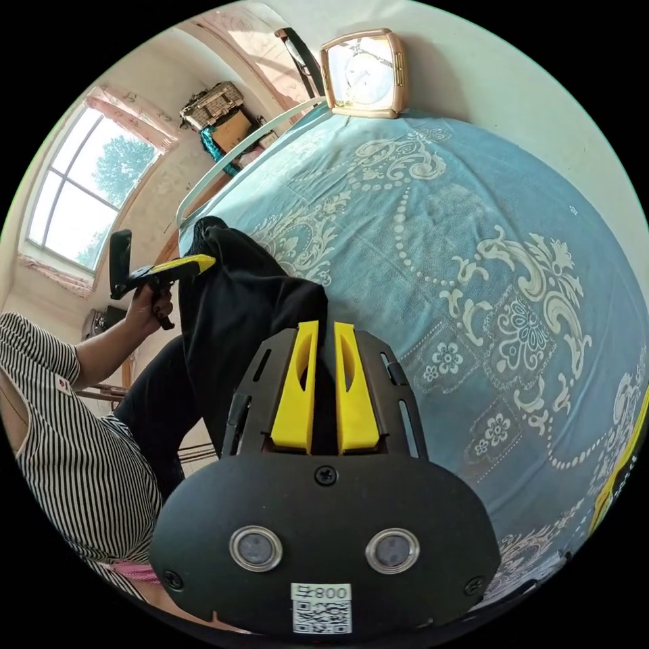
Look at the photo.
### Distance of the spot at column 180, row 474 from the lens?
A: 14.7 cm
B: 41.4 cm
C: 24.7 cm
B

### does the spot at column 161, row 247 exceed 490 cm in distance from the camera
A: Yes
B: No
B

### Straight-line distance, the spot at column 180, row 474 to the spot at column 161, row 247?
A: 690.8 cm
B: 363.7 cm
B

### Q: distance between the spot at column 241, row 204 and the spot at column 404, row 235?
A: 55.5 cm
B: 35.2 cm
A

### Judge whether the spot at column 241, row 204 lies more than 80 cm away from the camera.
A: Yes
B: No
B

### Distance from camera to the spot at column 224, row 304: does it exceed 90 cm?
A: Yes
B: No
B

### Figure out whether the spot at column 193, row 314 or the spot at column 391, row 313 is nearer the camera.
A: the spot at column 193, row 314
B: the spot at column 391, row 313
B

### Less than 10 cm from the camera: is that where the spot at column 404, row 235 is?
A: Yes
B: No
B

